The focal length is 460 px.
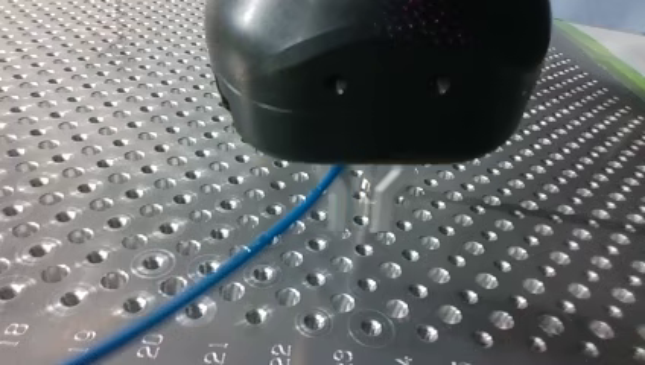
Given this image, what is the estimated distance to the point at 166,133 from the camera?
0.246 m

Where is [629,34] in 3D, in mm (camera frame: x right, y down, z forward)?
(442, -239, 678)

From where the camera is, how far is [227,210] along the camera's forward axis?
20.1 centimetres

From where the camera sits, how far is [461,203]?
0.764 ft

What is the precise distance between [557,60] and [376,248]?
39.9 centimetres

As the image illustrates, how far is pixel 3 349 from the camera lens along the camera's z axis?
0.133 meters

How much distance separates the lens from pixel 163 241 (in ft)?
0.589

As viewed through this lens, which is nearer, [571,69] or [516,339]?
[516,339]

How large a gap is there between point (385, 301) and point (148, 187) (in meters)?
0.115

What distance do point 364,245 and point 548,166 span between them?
15.0cm

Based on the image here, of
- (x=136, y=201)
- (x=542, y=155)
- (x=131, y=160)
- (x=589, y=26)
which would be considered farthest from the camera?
(x=589, y=26)

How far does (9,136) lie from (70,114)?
32mm

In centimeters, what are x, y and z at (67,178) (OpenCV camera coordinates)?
(-11.3, -0.8, 20.2)

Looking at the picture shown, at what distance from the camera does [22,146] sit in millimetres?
216

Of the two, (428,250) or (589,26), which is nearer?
(428,250)

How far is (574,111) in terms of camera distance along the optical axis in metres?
0.364

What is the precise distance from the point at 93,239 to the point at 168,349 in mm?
60

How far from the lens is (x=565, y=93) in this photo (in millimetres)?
399

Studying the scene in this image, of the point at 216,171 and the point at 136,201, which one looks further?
the point at 216,171

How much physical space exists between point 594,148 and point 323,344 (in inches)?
10.09

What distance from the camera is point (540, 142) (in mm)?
307

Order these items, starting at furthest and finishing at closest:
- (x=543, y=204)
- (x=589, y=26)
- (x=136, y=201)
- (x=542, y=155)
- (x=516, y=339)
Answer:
1. (x=589, y=26)
2. (x=542, y=155)
3. (x=543, y=204)
4. (x=136, y=201)
5. (x=516, y=339)

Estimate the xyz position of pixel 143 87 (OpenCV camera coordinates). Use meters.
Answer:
(-0.115, -0.069, 0.290)
